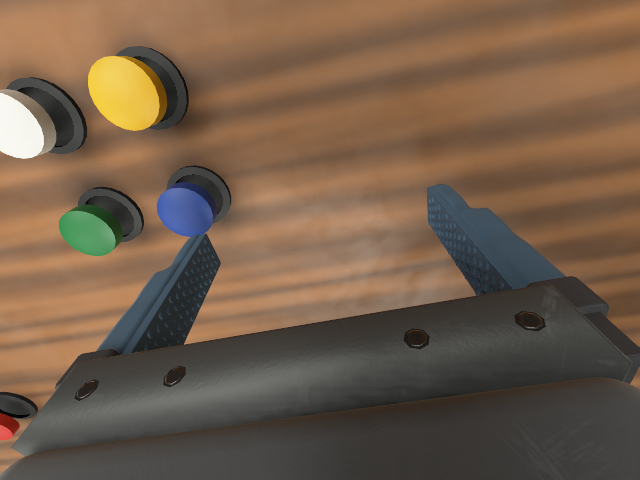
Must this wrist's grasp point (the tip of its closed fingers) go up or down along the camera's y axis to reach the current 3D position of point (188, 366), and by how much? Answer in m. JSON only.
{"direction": "down", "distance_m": 0.034}

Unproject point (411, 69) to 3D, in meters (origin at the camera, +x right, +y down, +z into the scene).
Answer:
(0.046, -0.086, 0.150)

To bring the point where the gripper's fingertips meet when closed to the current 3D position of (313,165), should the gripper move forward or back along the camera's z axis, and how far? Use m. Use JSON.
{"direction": "forward", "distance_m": 0.023}

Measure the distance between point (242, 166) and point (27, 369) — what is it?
0.292 m

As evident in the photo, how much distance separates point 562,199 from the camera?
0.617 ft

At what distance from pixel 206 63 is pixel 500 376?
17.1cm

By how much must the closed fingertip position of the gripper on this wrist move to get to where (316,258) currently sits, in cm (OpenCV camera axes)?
(-0.1, 1.9, 5.8)

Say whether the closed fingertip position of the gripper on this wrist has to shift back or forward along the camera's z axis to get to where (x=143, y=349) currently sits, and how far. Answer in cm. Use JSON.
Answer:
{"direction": "back", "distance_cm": 5.6}

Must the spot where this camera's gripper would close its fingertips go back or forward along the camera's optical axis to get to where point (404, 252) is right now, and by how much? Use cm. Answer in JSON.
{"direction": "forward", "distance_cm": 5.6}

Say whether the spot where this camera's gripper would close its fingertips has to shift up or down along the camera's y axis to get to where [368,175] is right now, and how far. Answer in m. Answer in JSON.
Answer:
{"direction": "up", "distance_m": 0.032}

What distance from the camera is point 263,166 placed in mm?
176

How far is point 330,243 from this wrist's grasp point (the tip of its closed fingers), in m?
0.053

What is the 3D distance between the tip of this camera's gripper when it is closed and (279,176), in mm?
47

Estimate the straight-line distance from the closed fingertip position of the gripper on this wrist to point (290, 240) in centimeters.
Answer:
5.4

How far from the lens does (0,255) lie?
20.7 cm

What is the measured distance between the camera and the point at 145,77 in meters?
0.129

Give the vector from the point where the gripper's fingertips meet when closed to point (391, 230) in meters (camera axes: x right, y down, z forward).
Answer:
(0.049, 0.000, 0.046)

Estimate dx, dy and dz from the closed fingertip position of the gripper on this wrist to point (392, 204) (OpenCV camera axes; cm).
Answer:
(4.8, -1.6, 3.6)

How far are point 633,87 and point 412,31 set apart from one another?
4.78 inches

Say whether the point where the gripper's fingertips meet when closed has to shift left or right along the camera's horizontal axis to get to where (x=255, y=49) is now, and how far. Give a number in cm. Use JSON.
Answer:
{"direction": "left", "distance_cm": 3.0}
